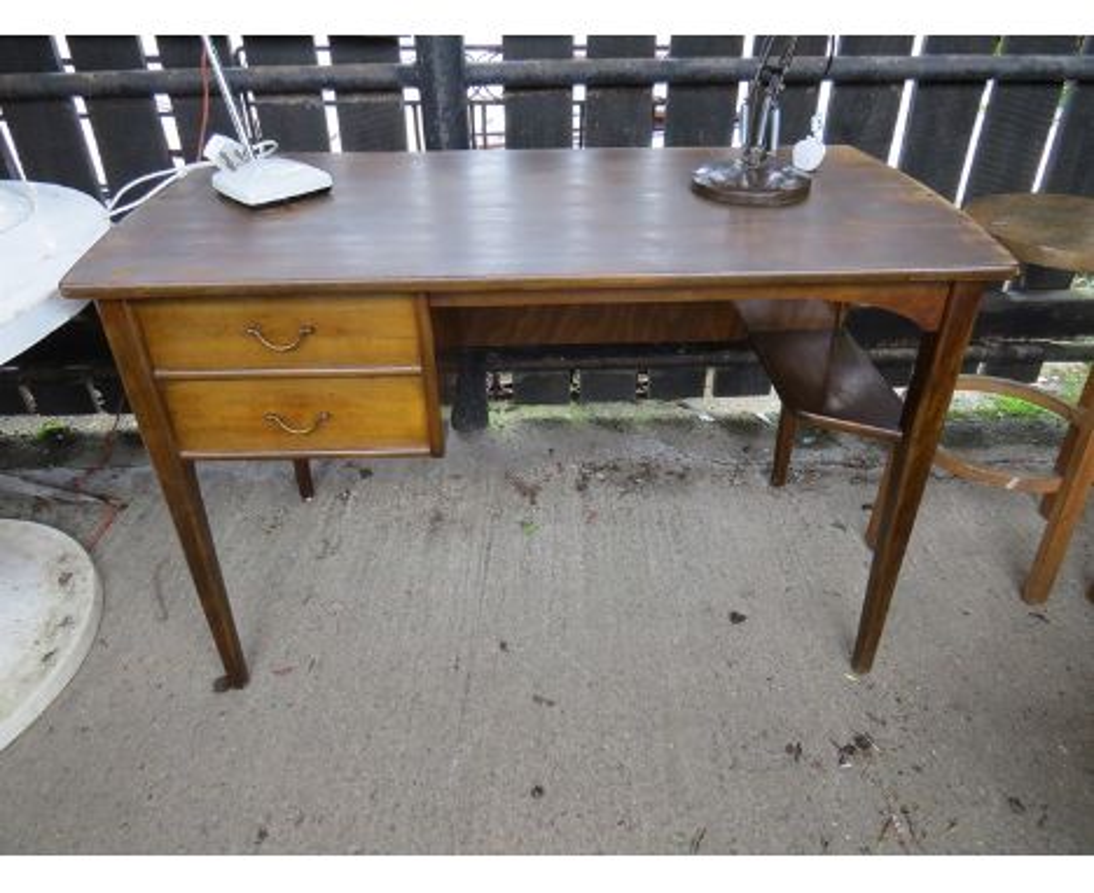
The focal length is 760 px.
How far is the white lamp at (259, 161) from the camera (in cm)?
138.0
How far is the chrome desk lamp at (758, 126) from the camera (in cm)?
139.1
